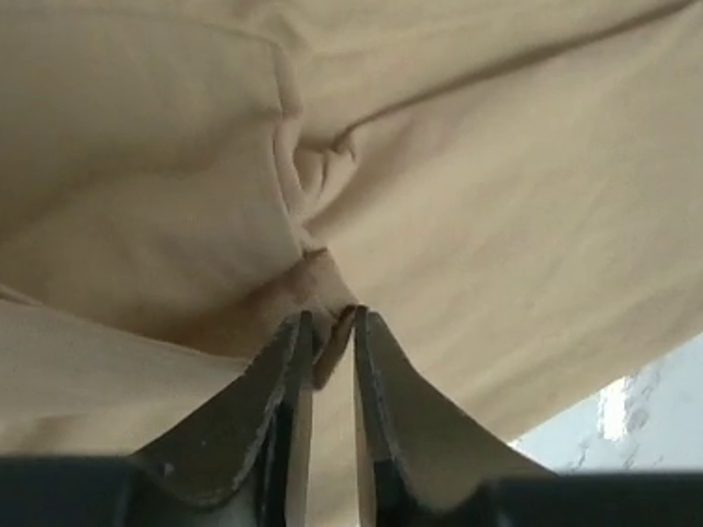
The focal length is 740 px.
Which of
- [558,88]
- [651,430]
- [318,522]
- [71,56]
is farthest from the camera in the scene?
[651,430]

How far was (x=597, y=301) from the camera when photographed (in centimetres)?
27.6

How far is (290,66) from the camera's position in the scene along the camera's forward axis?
177mm

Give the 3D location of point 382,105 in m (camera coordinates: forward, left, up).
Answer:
(0.201, -0.008, 0.044)

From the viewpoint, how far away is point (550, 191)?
0.24 meters

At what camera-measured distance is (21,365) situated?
16.3 centimetres

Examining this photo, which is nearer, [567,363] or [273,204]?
[273,204]

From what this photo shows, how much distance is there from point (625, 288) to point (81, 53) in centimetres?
21.2

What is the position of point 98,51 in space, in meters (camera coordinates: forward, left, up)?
(0.158, 0.056, 0.047)

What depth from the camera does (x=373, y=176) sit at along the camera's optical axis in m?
0.20

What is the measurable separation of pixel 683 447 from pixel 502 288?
17.3 centimetres

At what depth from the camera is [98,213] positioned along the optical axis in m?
0.17

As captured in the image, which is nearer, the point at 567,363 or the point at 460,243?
the point at 460,243

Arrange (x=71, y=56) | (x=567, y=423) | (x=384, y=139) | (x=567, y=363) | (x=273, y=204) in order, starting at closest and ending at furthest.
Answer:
1. (x=71, y=56)
2. (x=273, y=204)
3. (x=384, y=139)
4. (x=567, y=363)
5. (x=567, y=423)

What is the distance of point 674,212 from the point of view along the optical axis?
0.28 m

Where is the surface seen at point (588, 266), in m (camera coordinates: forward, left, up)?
(0.266, -0.085, -0.001)

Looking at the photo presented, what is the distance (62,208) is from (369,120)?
0.272 ft

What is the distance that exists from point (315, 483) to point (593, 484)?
22.5cm

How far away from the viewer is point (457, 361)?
0.843ft

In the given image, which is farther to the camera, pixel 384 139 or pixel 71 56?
pixel 384 139

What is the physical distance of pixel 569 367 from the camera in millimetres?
287

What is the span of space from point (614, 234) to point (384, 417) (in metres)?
0.20

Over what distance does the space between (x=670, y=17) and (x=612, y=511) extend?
23.7 centimetres
